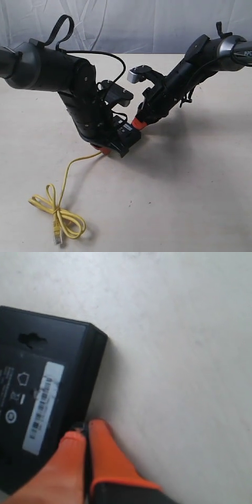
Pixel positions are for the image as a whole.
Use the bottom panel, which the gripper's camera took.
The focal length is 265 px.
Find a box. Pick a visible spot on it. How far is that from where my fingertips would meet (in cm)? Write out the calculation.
Where the fingertips would meet: at (88, 440), depth ~ 12.0 cm
Box: at (31, 403), depth ~ 11.2 cm
Ahead = object depth - fingertip depth = 11.2 - 12.0 = -0.8 cm
Right of the fingertips ~ -2.4 cm
Down from the fingertips ~ -1.8 cm
Straight-line distance = sqrt(ahead**2 + right**2 + down**2) = sqrt((-0.8)**2 + (-2.4)**2 + (-1.8)**2) = 3.1 cm
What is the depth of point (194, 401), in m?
0.11
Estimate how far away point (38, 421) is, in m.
0.11
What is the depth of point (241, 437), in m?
0.10
